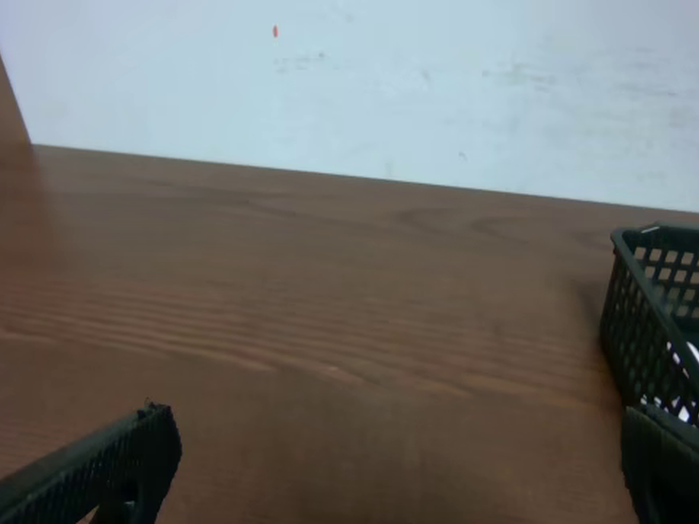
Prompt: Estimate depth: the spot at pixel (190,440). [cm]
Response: 28.3

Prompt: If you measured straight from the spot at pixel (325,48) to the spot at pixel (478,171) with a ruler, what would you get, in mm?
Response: 233

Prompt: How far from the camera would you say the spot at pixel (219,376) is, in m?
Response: 0.324

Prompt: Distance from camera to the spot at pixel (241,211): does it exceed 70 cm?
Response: no

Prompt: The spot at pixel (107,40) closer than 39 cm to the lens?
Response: no

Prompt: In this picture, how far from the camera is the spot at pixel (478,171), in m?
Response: 0.586

